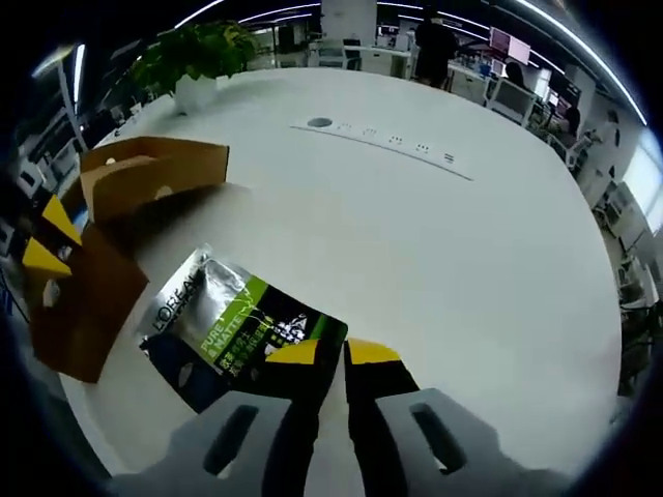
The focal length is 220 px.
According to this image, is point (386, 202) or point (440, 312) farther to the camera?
point (386, 202)

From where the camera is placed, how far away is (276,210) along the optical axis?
206 millimetres

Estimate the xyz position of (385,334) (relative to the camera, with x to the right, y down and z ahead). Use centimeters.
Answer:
(3.7, 6.2, 13.9)

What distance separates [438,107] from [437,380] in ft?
1.896

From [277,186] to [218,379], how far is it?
194 mm

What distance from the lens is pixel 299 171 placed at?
242 mm

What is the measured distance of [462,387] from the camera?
0.111 meters

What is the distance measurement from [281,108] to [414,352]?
466 mm

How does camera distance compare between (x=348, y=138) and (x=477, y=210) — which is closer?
(x=477, y=210)

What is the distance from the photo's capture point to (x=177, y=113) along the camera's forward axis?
1.600ft

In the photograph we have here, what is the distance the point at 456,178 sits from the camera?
0.242m

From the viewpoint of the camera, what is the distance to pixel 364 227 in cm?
19.4

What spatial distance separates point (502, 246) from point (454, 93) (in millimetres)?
2724

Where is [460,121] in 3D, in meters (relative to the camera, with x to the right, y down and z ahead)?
(0.294, -0.283, 0.380)

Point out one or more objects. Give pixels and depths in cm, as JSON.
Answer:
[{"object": "round grommet", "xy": [319, 122], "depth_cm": 32.5}, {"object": "white bench", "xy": [435, 259], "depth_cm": 17.3}]

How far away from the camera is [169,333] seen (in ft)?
0.421

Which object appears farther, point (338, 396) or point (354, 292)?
point (354, 292)

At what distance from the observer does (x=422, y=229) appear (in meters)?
0.192
